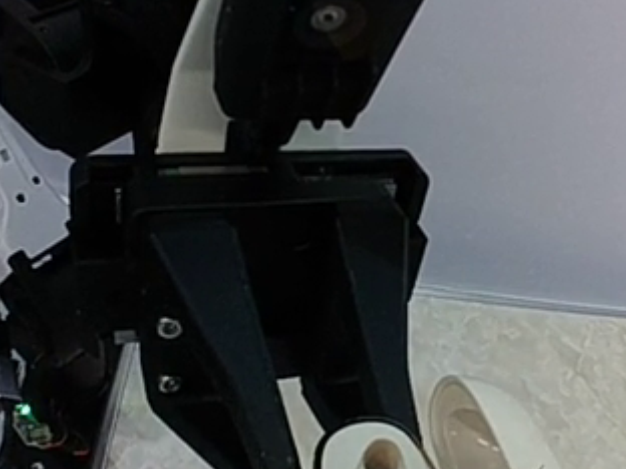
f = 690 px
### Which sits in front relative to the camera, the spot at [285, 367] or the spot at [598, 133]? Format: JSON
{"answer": "spot at [285, 367]"}

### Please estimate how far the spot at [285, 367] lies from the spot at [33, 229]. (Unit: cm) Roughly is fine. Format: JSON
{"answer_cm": 28}

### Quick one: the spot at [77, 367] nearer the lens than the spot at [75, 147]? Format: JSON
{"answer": false}

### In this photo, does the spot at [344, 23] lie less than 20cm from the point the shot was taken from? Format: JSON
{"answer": true}

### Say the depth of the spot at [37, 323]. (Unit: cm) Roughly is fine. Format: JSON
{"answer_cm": 41}

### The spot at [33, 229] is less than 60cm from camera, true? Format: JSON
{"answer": true}

